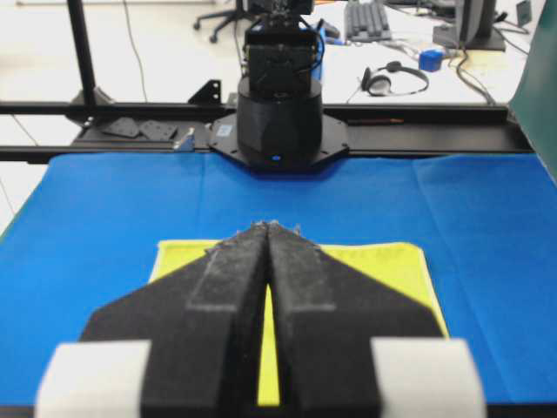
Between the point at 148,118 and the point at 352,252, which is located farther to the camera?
the point at 148,118

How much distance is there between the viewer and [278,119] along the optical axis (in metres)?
0.675

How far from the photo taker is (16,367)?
0.459 meters

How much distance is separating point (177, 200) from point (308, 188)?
16.1 cm

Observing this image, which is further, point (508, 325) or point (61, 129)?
point (61, 129)

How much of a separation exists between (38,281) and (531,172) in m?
0.625

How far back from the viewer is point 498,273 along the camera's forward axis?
582 mm

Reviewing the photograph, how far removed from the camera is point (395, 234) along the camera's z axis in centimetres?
62.9

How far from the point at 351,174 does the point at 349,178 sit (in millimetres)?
13

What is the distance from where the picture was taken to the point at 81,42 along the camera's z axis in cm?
82.0

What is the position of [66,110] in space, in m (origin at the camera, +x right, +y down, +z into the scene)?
(-0.323, -0.166, 0.877)

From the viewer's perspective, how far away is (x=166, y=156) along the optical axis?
2.549 ft

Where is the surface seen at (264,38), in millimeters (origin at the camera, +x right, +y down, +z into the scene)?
(-12, -195, 617)

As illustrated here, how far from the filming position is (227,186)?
705 millimetres

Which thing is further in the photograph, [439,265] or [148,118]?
[148,118]

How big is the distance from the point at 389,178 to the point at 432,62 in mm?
1018

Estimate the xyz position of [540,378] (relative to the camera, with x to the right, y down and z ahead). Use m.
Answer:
(0.223, 0.135, 0.474)

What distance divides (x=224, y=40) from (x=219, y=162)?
2056 millimetres

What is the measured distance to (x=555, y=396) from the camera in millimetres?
458

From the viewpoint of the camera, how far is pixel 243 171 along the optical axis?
2.419 ft

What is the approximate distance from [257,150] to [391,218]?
0.621ft
